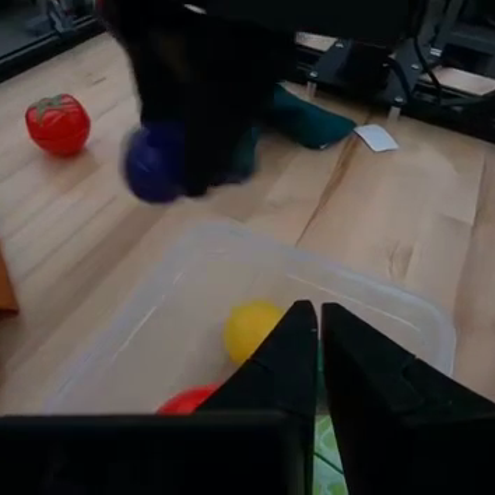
the yellow lemon vs the red tomato @ [58, 120] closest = yellow lemon
the red tomato @ [58, 120] span across (centimetres) = 5.1
